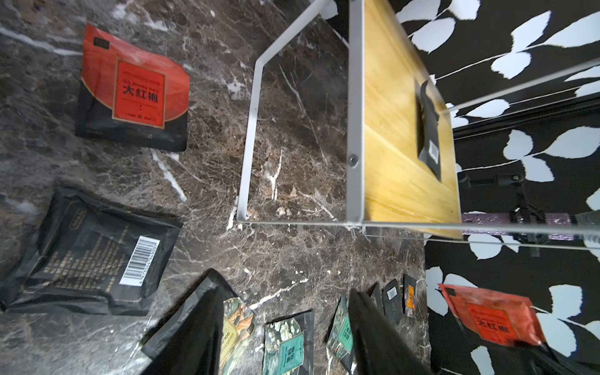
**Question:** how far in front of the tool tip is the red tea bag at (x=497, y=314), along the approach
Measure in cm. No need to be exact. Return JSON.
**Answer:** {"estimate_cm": 7}

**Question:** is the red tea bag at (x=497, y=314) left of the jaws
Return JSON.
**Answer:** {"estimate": false}

